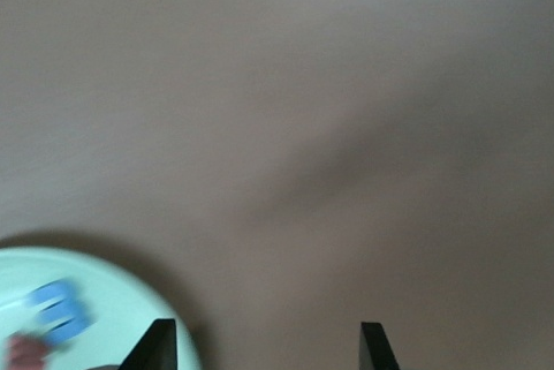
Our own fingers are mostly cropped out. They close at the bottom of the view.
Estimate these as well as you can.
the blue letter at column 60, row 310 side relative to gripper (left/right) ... left
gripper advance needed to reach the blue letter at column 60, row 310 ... 11 centimeters
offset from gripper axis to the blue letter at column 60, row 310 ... 14 centimeters left, then 3 centimeters down
